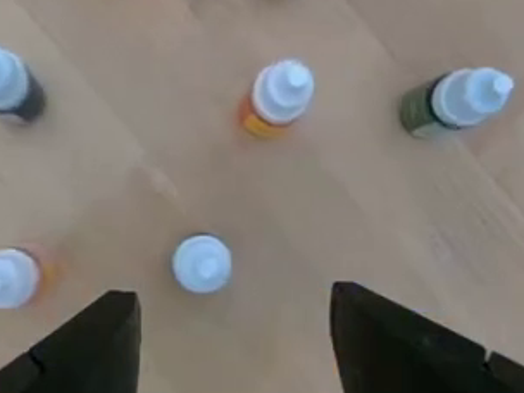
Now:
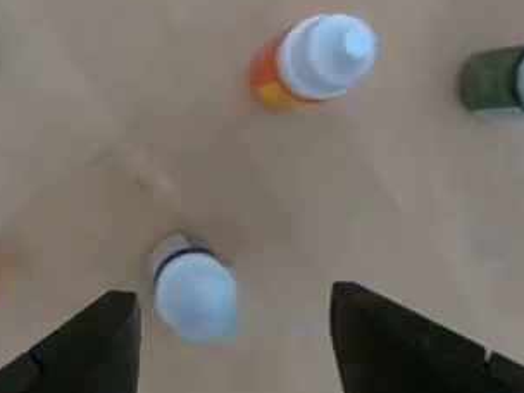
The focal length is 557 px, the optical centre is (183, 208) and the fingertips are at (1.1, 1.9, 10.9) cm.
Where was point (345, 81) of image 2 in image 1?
[296, 105]
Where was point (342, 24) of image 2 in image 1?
[288, 65]
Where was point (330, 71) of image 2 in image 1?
[283, 98]
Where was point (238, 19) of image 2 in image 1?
[227, 75]
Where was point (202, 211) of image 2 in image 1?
[209, 217]
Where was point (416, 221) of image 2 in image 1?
[378, 221]
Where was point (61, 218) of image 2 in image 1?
[104, 223]
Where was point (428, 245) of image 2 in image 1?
[390, 240]
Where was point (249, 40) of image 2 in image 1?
[235, 90]
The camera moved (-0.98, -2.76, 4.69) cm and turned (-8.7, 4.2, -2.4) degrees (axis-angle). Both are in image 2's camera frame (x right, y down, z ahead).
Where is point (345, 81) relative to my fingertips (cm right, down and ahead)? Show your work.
Same point in image 1: (296, 105)
Lens distortion: small
Corrected for the turn = (296, 105) rotated by (8.7, -4.2, 2.4) degrees = (264, 20)
Shift in x = 264 - 345 = -81 px
Pixels from centre = 264 - 183 = 81 px
Depth = (focal length × move right - pixels from centre × move ahead) / shift = (557 × (-0.98) - 81 × 4.69) / (-81) = (-545.86 - 379.89) / (-81) = -925.75 / (-81) = 11.4 cm
Right of the camera = (x - centre x) × depth / focal length = (345 - 183) × 11.4 / 557 = 3.3 cm
Down from the camera = (y - centre y) × depth / focal length = (81 - 208) × 11.4 / 557 = -2.6 cm
Offset = (right, down, depth) - fingertips = (3.3, -2.6, 11.4) - (1.1, 1.9, 10.9) = (2.2, -4.5, 0.5) cm
Is that point where the fingertips would close? no
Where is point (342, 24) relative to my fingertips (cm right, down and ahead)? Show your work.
Same point in image 1: (288, 65)
Lens distortion: small
Corrected for the turn = (288, 65) rotated by (8.7, -4.2, 2.4) degrees = (258, -23)
Shift in x = 258 - 342 = -84 px
Pixels from centre = 258 - 183 = 75 px
Depth = (focal length × move right - pixels from centre × move ahead) / shift = (557 × (-0.98) - 75 × 4.69) / (-84) = (-545.86 - 351.75) / (-84) = -897.61 / (-84) = 10.7 cm
Right of the camera = (x - centre x) × depth / focal length = (342 - 183) × 10.7 / 557 = 3.1 cm
Down from the camera = (y - centre y) × depth / focal length = (24 - 208) × 10.7 / 557 = -3.5 cm
Offset = (right, down, depth) - fingertips = (3.1, -3.5, 10.7) - (1.1, 1.9, 10.9) = (2.0, -5.4, -0.2) cm
Is that point where the fingertips would close? no
